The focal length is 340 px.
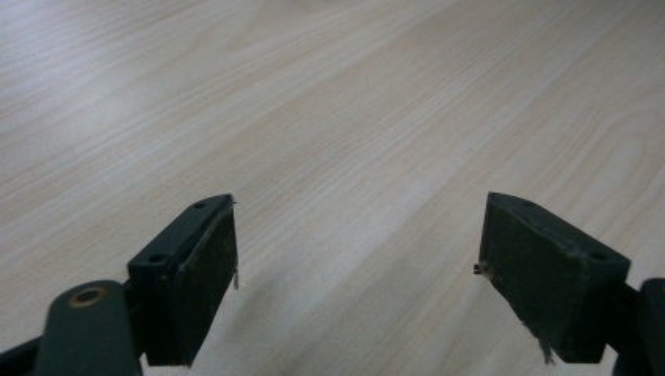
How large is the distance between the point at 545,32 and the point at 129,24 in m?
0.249

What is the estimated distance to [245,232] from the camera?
129mm

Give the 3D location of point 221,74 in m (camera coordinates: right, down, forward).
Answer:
(-0.057, -0.059, 0.175)

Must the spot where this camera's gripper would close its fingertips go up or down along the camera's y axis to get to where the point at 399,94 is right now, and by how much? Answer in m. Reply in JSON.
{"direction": "up", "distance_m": 0.055}

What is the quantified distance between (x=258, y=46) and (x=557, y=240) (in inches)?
6.83

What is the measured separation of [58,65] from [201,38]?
7.3 centimetres

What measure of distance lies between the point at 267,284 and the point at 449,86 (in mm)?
134

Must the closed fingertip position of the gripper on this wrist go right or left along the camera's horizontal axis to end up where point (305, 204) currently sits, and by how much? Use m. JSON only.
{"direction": "left", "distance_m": 0.021}

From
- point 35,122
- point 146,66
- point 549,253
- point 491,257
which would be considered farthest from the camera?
point 146,66

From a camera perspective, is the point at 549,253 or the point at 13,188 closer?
the point at 549,253

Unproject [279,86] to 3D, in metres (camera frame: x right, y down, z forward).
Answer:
(-0.027, -0.051, 0.172)

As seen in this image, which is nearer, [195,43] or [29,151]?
[29,151]

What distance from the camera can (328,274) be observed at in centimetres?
12.2

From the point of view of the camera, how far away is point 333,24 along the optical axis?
0.666 feet

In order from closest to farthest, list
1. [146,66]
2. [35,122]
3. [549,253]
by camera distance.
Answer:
[549,253] < [35,122] < [146,66]

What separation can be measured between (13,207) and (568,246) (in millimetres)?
182

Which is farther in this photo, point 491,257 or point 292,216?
point 292,216

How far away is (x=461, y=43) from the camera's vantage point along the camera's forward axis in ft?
0.650

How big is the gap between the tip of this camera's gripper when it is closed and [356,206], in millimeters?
24

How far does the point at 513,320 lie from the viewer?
0.381ft

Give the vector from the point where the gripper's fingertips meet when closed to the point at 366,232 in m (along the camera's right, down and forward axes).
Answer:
(0.003, 0.010, 0.018)

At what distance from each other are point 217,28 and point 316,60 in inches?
2.48

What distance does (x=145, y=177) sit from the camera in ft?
0.460

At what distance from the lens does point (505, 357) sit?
4.32 inches

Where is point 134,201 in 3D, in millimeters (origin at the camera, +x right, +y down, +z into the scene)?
(-79, 5, 134)

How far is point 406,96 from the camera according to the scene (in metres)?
0.172

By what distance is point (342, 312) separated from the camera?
0.115m
